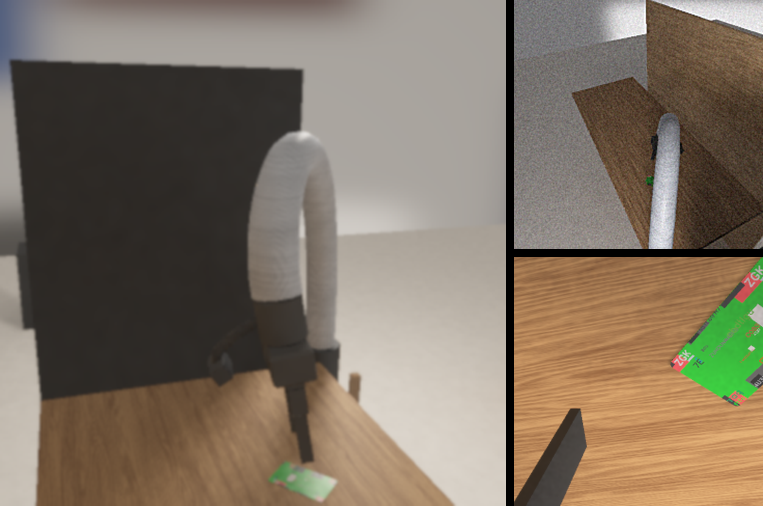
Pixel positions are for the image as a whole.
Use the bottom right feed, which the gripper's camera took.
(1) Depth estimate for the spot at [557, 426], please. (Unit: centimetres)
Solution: The spot at [557, 426] sits about 27.4 cm away.
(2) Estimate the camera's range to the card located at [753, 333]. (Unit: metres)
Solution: 0.197 m from the camera.
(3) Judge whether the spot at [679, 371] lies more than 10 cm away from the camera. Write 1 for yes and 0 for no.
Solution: 1
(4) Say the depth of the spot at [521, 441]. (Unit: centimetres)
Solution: It's roughly 29.1 cm from the lens.
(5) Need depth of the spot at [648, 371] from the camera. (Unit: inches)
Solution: The depth is 9.0 in.
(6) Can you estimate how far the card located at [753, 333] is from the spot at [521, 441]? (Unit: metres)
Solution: approx 0.188 m
